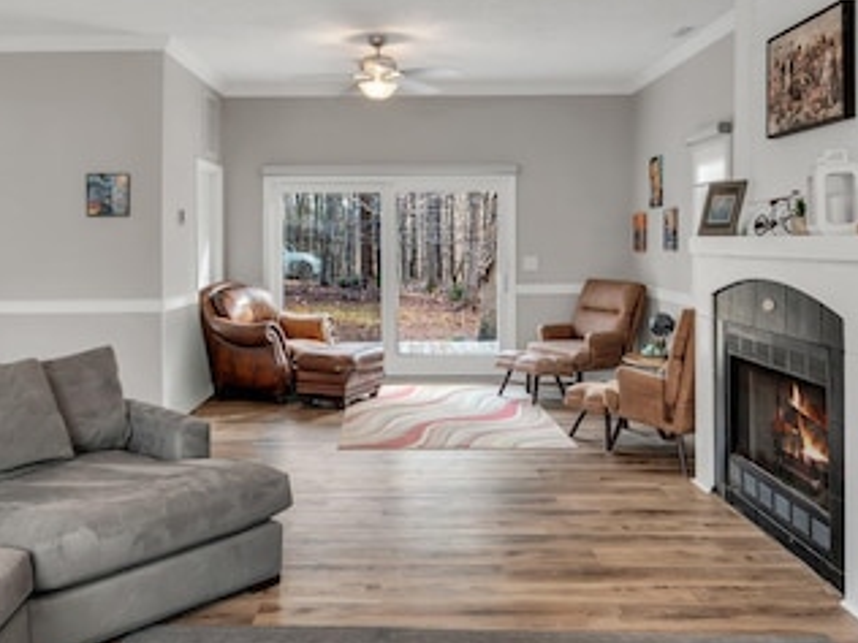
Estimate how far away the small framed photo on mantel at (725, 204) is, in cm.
423.0
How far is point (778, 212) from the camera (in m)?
3.63
